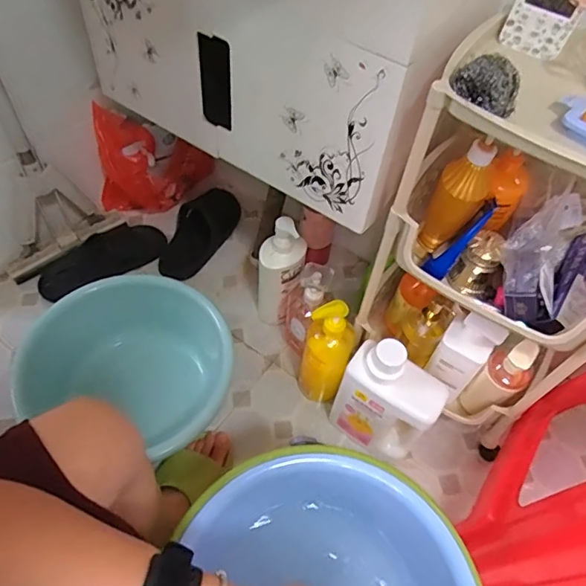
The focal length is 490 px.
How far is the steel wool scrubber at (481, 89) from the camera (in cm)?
48.9
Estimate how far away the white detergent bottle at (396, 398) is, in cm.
78.2
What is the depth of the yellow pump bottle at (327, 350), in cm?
84.0
